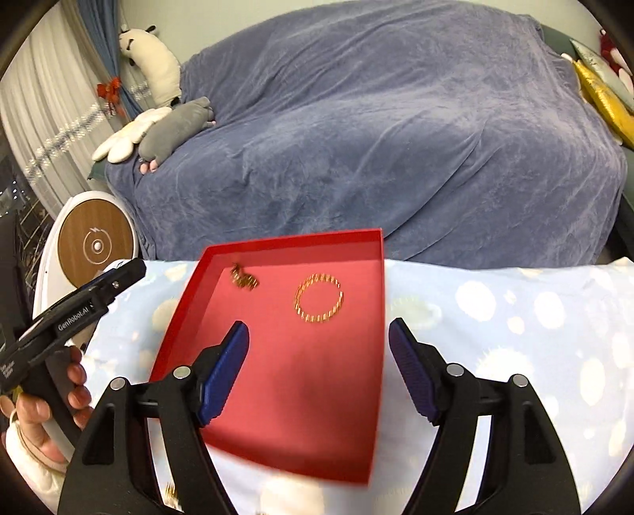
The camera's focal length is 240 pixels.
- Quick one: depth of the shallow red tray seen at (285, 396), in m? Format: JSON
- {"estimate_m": 0.209}
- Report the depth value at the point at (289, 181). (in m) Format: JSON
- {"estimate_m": 0.684}
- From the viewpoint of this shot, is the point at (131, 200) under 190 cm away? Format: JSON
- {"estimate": true}
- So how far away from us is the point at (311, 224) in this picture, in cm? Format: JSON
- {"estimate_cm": 75.1}
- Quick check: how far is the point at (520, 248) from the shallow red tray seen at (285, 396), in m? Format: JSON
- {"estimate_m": 0.743}
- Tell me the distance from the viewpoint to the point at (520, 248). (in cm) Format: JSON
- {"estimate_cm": 54.4}
